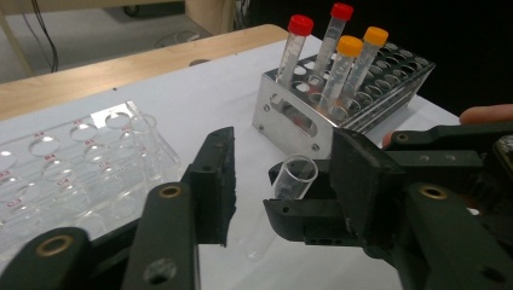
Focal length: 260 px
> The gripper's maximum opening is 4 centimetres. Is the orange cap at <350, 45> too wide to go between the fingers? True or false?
False.
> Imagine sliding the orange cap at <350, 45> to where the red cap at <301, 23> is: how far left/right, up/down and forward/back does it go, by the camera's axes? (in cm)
4.2 centimetres left; 2.0 centimetres up; 0.1 centimetres forward.
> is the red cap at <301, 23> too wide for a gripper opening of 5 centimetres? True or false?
False.
